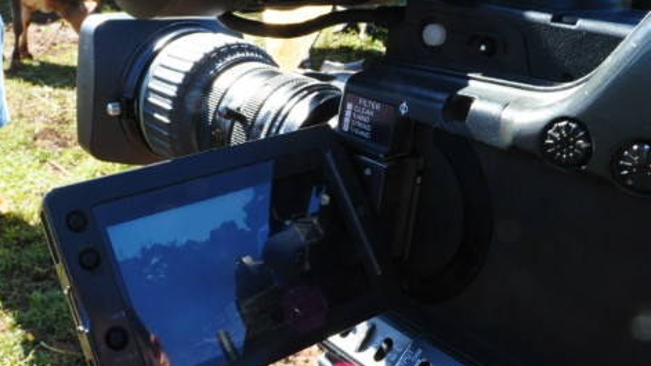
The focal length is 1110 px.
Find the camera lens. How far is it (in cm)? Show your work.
Location: (223, 95)
Opposite edges: (134, 95), (339, 95)
Size in the image = 339 - 134 = 205 px
Real size ~ 14.0 cm
Distance = focal length * real size / size in the image = 1110 * 14.0 / 205 = 75.8 cm
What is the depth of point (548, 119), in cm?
53.7
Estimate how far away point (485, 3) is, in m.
0.587
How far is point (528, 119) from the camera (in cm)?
54.3
